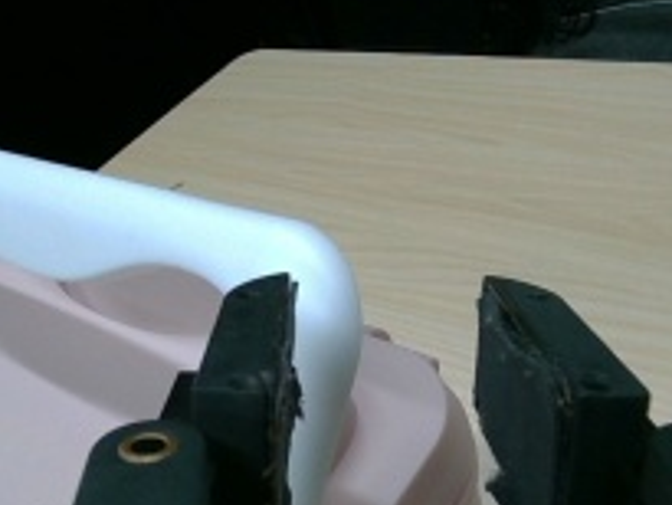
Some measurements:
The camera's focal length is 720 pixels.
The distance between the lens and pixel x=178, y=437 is 7.1 centimetres.
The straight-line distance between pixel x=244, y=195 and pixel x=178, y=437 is 47.2 centimetres.
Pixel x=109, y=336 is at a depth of 22.4 centimetres.
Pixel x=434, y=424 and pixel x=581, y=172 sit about 32.6 centimetres from each other.
